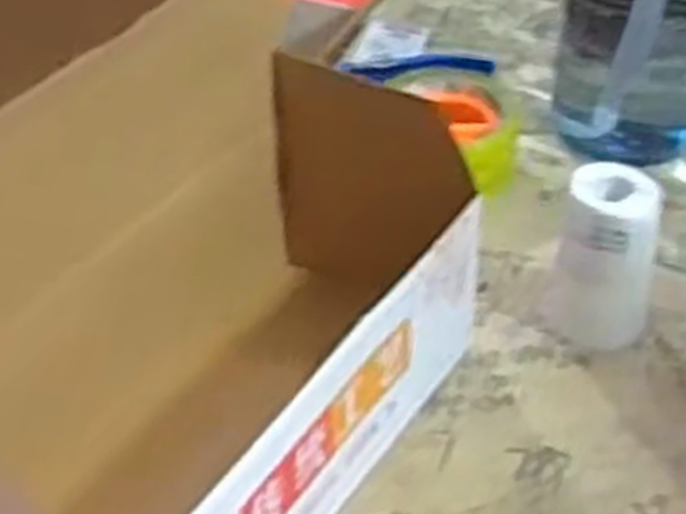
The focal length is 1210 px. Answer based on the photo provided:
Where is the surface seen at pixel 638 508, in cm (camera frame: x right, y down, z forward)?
(14.8, 12.6, 61.1)

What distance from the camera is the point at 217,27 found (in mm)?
610

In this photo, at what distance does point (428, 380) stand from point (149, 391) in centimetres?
14.7

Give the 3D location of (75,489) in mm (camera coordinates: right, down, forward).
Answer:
(-130, 113, 610)

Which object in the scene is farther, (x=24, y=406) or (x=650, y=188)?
(x=650, y=188)

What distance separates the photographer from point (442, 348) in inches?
25.87

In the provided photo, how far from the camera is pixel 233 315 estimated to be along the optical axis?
2.230ft

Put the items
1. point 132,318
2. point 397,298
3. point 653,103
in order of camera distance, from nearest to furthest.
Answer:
point 397,298
point 132,318
point 653,103

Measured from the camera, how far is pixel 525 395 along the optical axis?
2.186ft

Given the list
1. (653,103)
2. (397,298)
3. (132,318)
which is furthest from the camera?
(653,103)

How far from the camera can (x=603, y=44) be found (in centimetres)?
82.4

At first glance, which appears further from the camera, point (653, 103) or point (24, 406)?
point (653, 103)

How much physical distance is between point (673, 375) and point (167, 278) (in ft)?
0.944

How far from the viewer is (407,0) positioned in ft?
3.618

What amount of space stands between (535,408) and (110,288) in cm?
23.4

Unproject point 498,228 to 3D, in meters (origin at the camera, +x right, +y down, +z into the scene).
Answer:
(0.102, -0.018, 0.787)

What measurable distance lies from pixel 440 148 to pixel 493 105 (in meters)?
0.225

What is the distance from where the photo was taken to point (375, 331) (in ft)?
1.837

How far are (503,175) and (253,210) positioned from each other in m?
0.211

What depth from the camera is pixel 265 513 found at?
52.6 centimetres

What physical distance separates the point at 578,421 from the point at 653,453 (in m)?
0.042

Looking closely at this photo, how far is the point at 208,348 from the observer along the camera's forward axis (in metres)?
0.665
